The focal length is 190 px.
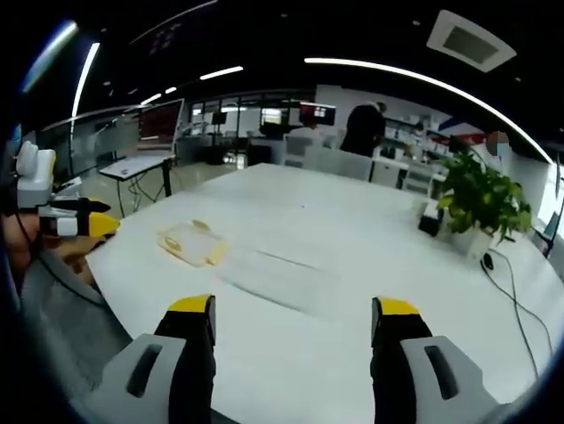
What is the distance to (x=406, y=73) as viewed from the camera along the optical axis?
253.3cm

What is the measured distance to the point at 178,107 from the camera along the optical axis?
2.015 feet

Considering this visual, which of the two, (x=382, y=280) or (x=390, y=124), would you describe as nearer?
(x=382, y=280)

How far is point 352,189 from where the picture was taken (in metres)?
0.886

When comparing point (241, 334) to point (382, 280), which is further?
point (382, 280)

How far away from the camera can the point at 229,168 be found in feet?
14.577

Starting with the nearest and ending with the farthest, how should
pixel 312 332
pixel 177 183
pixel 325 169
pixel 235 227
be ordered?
pixel 312 332 → pixel 235 227 → pixel 325 169 → pixel 177 183

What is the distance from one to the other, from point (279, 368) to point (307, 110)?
352.2 centimetres

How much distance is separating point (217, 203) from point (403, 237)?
24.15 inches

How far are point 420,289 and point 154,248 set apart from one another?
23.74 inches

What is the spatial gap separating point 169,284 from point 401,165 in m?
3.297

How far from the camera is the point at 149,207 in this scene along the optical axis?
0.568 meters

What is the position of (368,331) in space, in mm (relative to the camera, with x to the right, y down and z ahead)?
(130, 182, 223)

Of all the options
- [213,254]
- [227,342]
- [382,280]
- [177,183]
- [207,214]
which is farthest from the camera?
[177,183]

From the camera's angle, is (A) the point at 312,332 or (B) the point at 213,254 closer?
(A) the point at 312,332

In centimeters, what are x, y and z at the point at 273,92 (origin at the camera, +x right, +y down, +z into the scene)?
(-28.6, -351.4, 474.9)

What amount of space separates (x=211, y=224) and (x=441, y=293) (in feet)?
1.958

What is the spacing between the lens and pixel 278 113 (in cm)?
492.7

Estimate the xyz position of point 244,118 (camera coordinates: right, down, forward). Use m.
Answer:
(-1.144, -2.787, 5.054)

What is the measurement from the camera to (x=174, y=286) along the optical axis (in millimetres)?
283

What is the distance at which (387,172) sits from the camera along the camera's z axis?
101.15 inches

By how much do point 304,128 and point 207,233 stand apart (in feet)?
8.040

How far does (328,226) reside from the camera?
0.521 m
